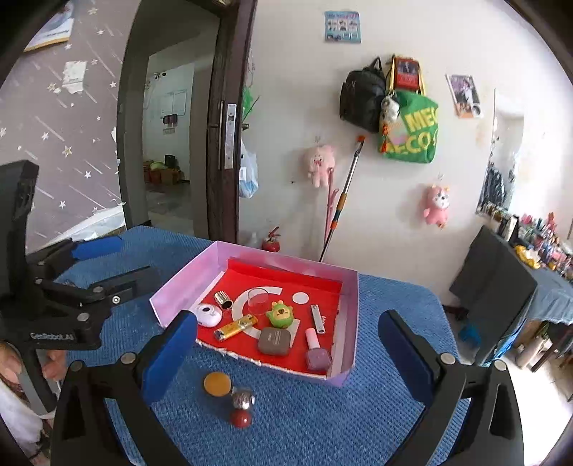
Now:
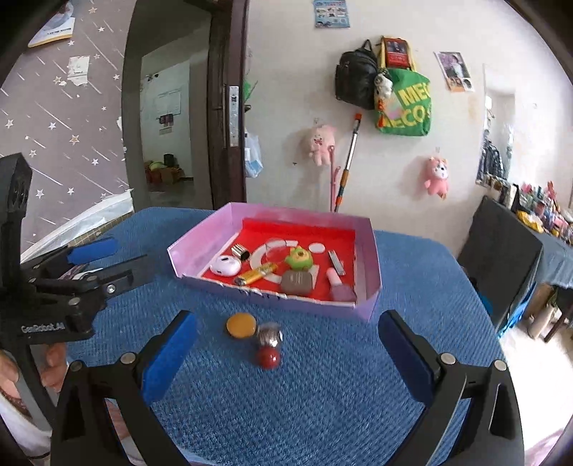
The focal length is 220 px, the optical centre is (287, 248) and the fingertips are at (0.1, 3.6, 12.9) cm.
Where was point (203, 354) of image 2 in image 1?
[182, 406]
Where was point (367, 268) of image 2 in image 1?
[348, 328]
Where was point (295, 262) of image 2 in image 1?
[275, 319]
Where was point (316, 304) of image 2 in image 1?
[289, 373]
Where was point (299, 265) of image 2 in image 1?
[278, 322]
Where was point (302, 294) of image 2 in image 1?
[277, 356]
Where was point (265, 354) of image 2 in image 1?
[238, 414]
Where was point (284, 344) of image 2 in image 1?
[256, 405]
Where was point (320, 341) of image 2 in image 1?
[290, 404]
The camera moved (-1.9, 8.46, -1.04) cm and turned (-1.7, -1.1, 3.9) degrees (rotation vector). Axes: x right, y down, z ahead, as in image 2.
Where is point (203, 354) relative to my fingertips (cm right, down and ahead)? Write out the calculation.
Same point in image 1: (182, 406)
Lens distortion: too large to triangulate
Depth: about 23.5 cm
Right of the camera: about -10.4 cm
Down from the camera: about 13.0 cm
From the fingertips = (right, down, depth) - fingertips = (-10.4, 13.0, 23.5) - (0.1, 3.6, 12.9) = (-10.5, 9.4, 10.6) cm
Would the fingertips close on that exact spot? no
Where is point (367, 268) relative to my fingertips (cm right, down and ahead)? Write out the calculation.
Same point in image 1: (348, 328)
Lens distortion: too large to triangulate
Depth: about 35.6 cm
Right of the camera: about 13.7 cm
Down from the camera: about 3.3 cm
From the fingertips = (right, down, depth) - fingertips = (13.7, 3.3, 35.6) - (0.1, 3.6, 12.9) = (13.6, -0.3, 22.7) cm
Would the fingertips close on that exact spot? no
